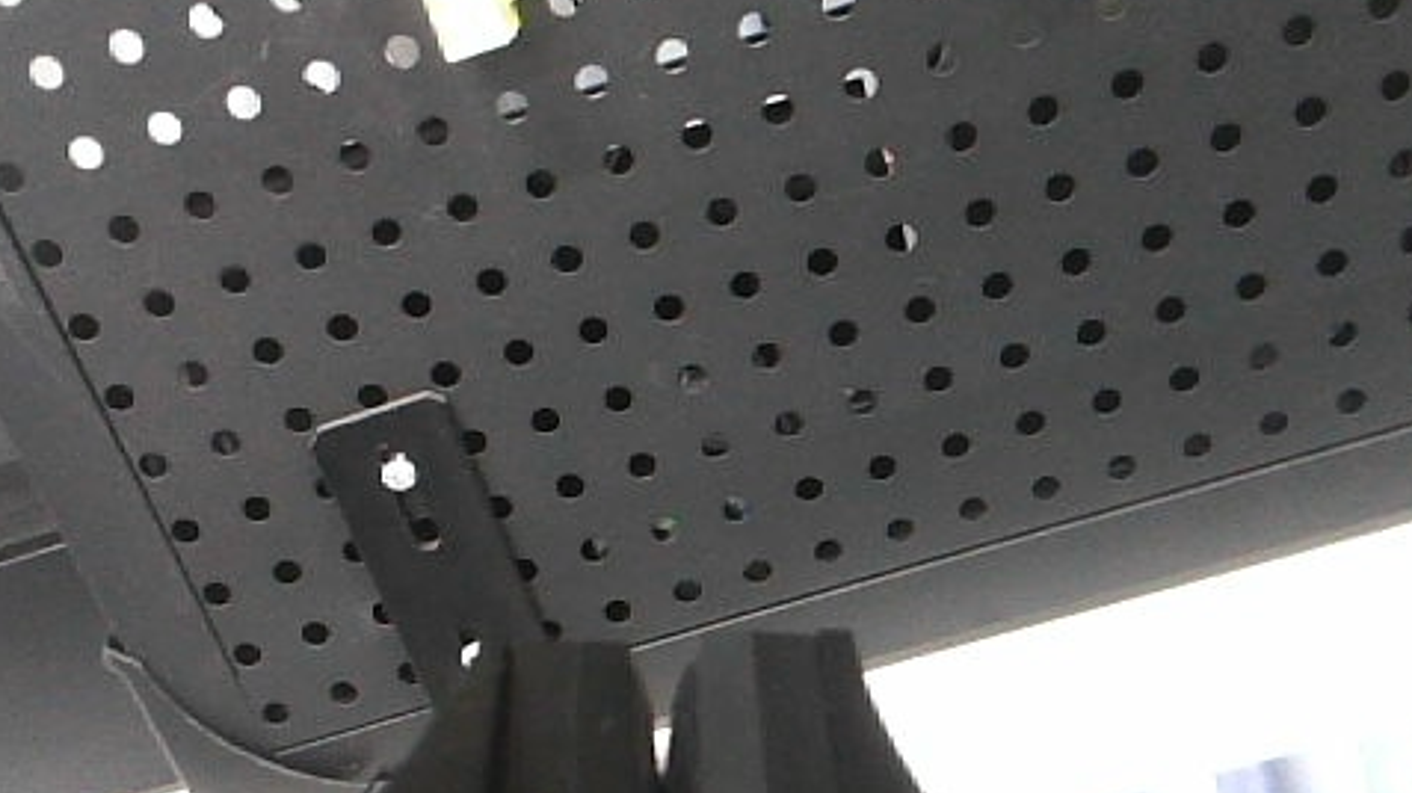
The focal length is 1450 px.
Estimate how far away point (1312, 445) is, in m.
0.299
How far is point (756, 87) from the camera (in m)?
0.268
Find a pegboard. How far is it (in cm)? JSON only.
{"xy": [975, 161], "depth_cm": 27.4}
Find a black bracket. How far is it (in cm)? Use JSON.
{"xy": [395, 466], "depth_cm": 29.5}
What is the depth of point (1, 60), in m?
0.266
